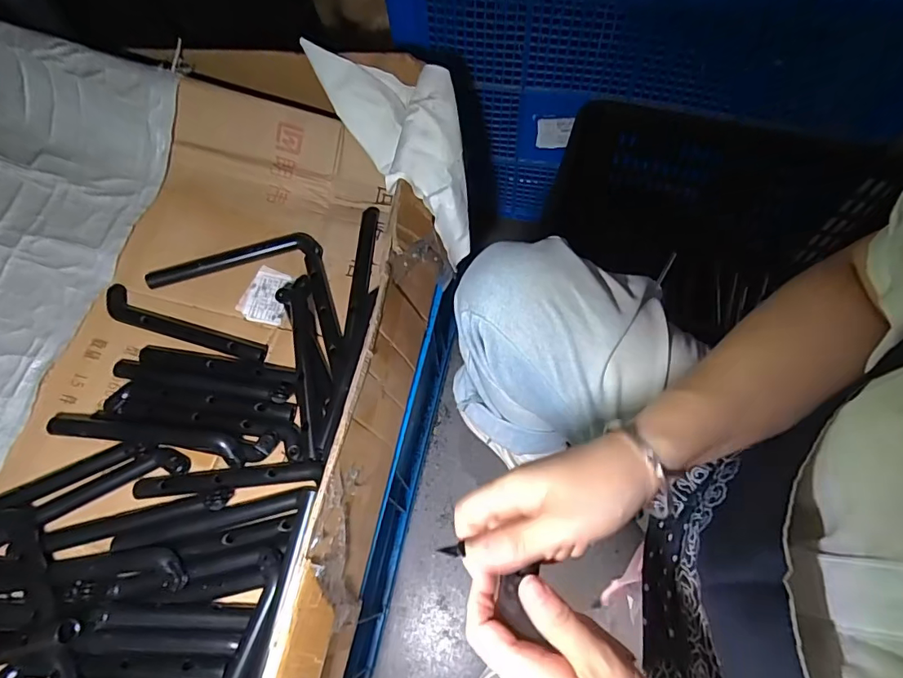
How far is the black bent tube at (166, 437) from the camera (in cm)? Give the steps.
Opposite edges: (47, 428), (270, 452)
Actual size ≈ 27.8 cm
Size in pixels = √((270 - 47)² + (452 - 428)²) = 224 px
Focal length ≈ 490 px
Distance = focal length × actual size / size in pixels = 490 × 27.8 / 224 = 60.8 cm
